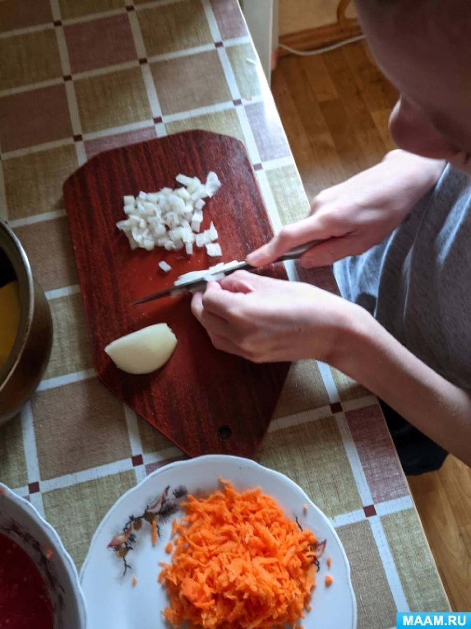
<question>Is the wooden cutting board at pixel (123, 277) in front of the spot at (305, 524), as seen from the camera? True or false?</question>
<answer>False</answer>
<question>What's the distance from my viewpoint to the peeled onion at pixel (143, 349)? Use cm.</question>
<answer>73.9 centimetres</answer>
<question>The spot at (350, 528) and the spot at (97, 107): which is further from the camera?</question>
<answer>The spot at (97, 107)</answer>
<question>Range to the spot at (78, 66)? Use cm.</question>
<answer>89.5 centimetres</answer>
